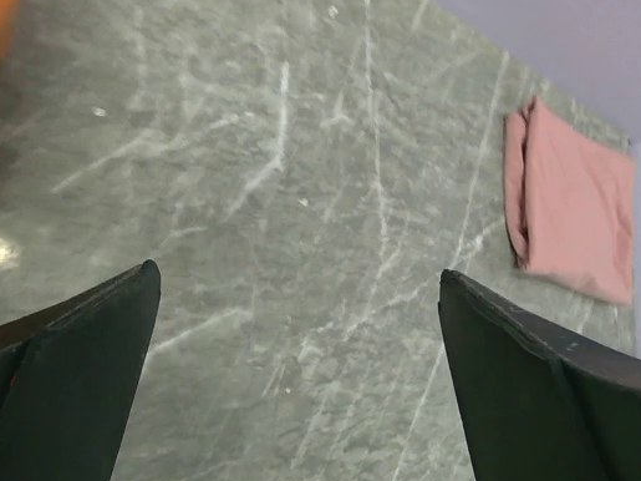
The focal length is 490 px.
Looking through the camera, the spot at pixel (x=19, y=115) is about 31.1 centimetres away.
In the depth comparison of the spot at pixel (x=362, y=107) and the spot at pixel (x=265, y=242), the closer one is the spot at pixel (x=265, y=242).
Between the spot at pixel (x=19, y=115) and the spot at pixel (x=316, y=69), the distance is 25.2 centimetres.
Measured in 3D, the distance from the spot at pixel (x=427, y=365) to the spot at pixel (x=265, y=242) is 21.1 centimetres.
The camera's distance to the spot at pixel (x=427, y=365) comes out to 48.5 centimetres.
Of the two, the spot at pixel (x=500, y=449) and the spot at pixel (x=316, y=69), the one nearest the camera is the spot at pixel (x=500, y=449).
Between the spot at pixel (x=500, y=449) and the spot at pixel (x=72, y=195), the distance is 31.1 centimetres.
